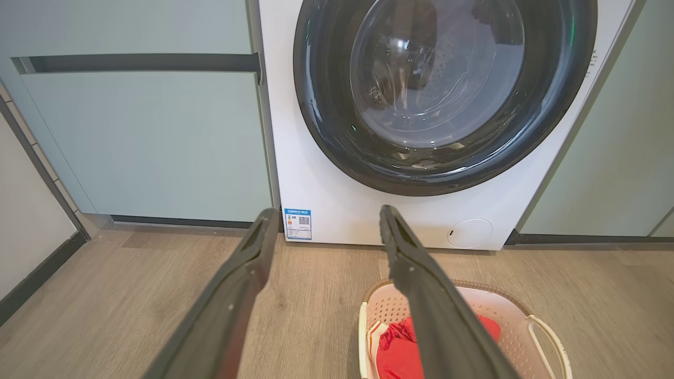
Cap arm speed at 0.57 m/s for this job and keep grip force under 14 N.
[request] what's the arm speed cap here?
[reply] The arm speed cap is 0.57 m/s.
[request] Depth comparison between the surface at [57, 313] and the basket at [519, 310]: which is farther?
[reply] I think the surface at [57, 313].
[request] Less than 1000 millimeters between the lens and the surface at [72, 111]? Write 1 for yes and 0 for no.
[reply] 1
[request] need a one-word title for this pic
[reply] Laundry
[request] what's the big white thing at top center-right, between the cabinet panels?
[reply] It's a front-loading washing machine.
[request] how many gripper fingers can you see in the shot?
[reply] Two fingers
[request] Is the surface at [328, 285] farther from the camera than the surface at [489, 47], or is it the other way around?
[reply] The surface at [328, 285], by depth.
